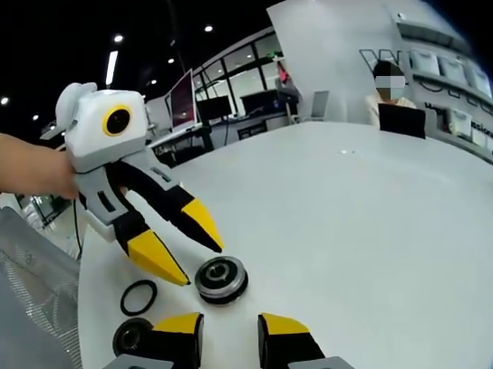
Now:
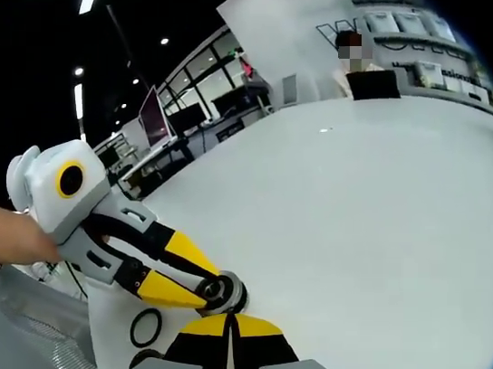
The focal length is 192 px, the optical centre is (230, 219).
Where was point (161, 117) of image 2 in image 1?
[191, 100]
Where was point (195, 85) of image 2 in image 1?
[228, 78]
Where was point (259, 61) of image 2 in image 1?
[296, 69]
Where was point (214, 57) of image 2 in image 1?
[253, 55]
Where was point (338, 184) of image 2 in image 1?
[350, 204]
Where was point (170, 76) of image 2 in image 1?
[207, 63]
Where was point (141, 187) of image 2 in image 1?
hidden
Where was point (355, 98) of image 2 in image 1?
[382, 128]
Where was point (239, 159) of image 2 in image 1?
[259, 159]
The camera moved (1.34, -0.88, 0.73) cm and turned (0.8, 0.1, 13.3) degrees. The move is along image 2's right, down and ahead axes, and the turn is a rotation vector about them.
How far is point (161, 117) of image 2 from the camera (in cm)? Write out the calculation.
Same point in image 1: (191, 100)
Lens distortion: too large to triangulate
Estimated depth ≈ 61.2 cm
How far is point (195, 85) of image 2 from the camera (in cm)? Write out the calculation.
Same point in image 1: (228, 78)
Lens distortion: too large to triangulate
Estimated depth ≈ 329.0 cm
